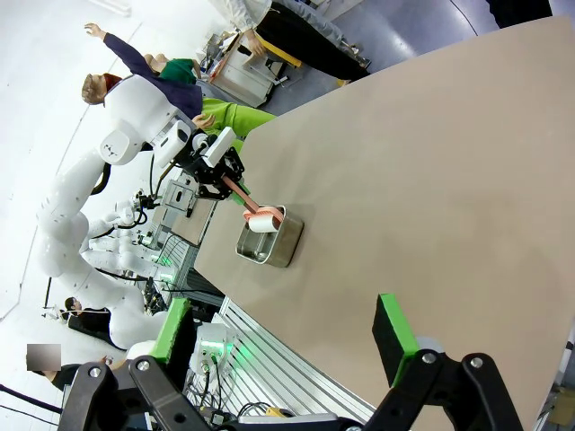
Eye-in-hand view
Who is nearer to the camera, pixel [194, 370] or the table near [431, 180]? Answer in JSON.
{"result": "table near [431, 180]"}
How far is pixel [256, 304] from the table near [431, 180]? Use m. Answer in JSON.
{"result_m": 0.458}
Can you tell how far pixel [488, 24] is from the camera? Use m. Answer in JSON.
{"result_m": 1.552}
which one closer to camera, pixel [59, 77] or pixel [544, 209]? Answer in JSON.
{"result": "pixel [544, 209]"}
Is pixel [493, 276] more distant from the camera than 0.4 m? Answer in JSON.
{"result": false}
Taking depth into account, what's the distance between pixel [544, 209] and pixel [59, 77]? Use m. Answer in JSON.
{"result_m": 5.186}
